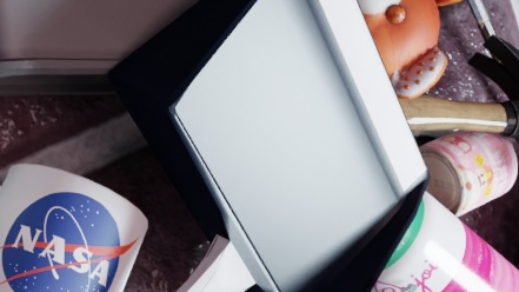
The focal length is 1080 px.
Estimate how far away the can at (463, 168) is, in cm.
90.7
